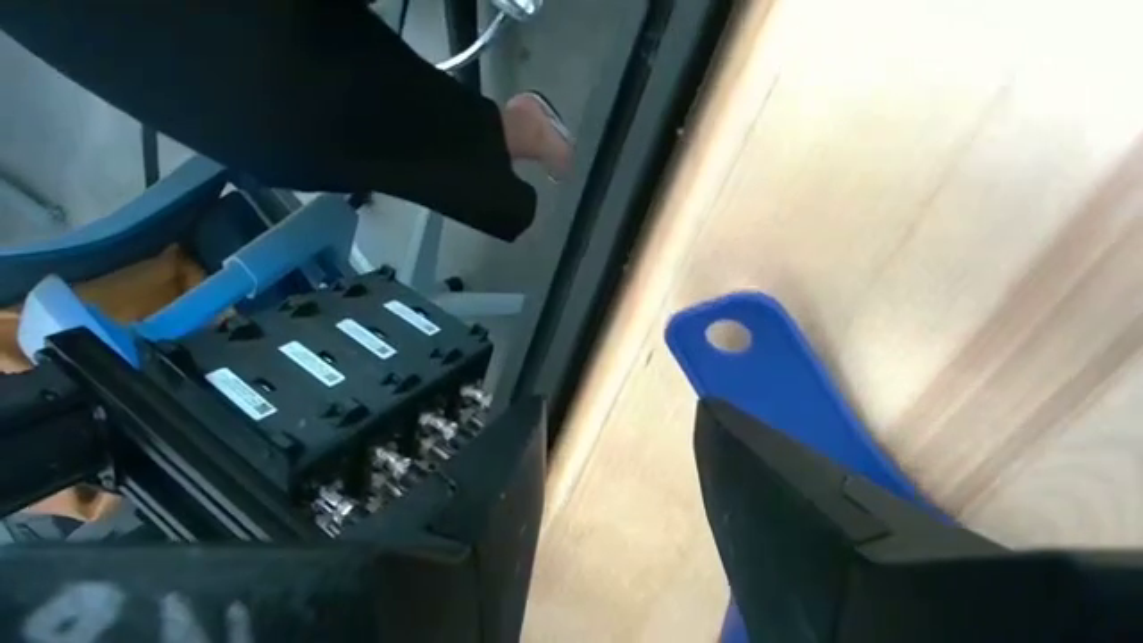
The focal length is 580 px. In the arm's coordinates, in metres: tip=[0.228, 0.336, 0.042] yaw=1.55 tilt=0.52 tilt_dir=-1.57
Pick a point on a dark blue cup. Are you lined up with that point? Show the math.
Dark blue cup: pixel (759, 365)
Where the gripper would land: (698, 343)
Offset right in the picture: about 0.014 m
Offset up in the picture: about -0.005 m
Picture right, in the arm's axes = (cos(yaw), sin(yaw)) = (cos(1.55), sin(1.55)) = (0.021, 1.000)
Picture up, in the arm's axes = (-sin(yaw), cos(yaw)) = (-1.000, 0.021)
Move = offset right * picture right + offset up * picture up = 0.014 * (0.021, 1.000) + (-0.005) * (-1.000, 0.021) = (0.005, 0.014) m
Target = tip + move = (0.228, 0.336) + (0.005, 0.014) = (0.233, 0.350) m
Distance to move = sqrt(0.005^2 + 0.014^2) = 0.015 m
Lined up (within 0.02 m)? 0.015 < 0.02, so yes
